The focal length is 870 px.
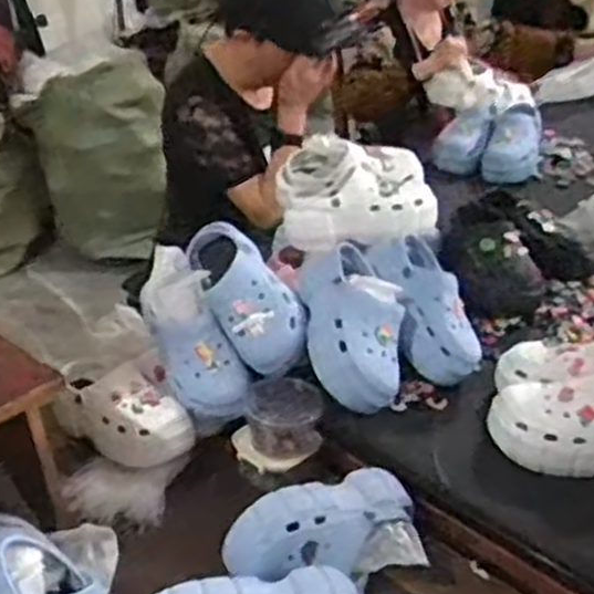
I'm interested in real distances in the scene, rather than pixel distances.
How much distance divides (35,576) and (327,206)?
2.671 ft

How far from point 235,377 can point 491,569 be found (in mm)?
459

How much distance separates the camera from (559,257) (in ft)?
5.780

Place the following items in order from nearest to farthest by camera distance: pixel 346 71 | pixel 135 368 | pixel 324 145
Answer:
1. pixel 135 368
2. pixel 324 145
3. pixel 346 71

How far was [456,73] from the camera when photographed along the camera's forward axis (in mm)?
2593

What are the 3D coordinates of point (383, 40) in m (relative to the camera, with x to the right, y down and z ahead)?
(0.258, -0.769, 2.710)

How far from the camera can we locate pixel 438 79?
2.628 metres

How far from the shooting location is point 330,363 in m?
1.281

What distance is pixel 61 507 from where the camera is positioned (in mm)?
1146

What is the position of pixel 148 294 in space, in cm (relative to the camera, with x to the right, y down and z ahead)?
(-23.8, -0.2, 138.8)

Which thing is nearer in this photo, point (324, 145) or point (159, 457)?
point (159, 457)

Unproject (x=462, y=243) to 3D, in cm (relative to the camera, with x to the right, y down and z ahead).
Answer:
(31.6, -9.8, 168.1)

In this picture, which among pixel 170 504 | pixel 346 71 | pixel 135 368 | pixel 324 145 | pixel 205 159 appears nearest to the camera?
pixel 170 504

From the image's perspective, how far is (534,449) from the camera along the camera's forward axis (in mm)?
1225

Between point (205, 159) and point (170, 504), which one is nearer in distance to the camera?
point (170, 504)

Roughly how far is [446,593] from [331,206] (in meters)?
0.686

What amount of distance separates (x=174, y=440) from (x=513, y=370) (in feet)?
1.765

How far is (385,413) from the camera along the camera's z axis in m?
1.341

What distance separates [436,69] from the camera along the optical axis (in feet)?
8.595

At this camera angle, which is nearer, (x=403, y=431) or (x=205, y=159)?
(x=403, y=431)

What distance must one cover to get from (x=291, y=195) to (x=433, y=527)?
26.06 inches

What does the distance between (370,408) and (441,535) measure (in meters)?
0.218

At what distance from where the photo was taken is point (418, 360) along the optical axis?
1354 millimetres
